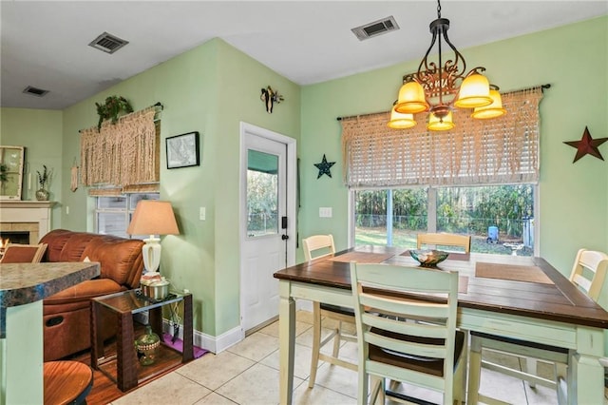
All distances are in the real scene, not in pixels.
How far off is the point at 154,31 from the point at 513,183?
334 centimetres

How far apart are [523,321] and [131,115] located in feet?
12.7

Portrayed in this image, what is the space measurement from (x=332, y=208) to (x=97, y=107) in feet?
10.8

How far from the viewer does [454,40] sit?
8.90 feet

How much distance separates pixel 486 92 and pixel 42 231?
5.97m

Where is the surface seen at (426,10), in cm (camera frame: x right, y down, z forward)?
(93, -146, 231)

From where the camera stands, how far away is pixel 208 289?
2.66m

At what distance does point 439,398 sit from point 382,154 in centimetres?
217

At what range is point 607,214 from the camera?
2.33 meters

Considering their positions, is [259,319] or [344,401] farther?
[259,319]

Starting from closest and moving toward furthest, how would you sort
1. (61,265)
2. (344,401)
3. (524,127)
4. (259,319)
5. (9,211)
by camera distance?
(61,265), (344,401), (524,127), (259,319), (9,211)

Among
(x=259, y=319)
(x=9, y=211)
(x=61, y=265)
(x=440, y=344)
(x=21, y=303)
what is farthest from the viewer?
(x=9, y=211)

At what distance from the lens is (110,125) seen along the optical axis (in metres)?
3.77

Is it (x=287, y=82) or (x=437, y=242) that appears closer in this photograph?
(x=437, y=242)

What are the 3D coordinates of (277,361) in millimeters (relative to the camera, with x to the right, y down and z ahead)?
(-211, 1286, 2453)

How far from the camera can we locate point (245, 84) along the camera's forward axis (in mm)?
2969

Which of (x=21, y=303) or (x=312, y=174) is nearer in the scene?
(x=21, y=303)

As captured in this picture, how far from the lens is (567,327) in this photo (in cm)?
116

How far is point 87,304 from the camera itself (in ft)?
8.32

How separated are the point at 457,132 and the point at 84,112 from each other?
488 centimetres

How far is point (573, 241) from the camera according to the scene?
2443mm

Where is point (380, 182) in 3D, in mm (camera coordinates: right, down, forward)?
(816, -218, 3238)

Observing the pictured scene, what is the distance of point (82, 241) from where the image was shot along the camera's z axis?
3.35 metres
